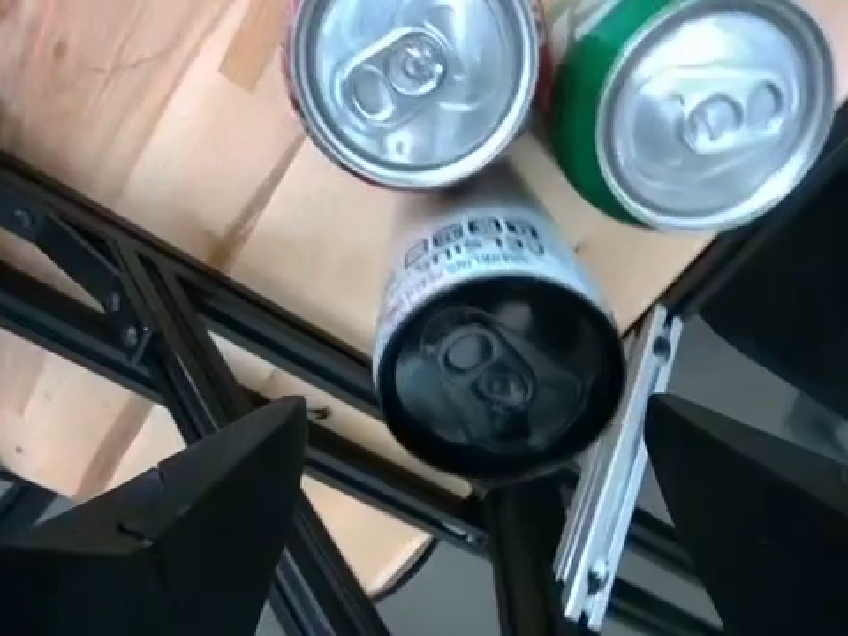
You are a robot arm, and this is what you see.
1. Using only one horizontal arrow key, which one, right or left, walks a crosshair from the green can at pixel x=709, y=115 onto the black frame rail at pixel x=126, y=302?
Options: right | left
left
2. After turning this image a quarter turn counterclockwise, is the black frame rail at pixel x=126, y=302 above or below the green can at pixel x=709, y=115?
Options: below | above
below
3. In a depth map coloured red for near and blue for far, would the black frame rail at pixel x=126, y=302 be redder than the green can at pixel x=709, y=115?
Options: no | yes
no
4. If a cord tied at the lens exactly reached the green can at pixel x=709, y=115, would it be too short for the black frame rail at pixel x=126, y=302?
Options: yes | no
yes
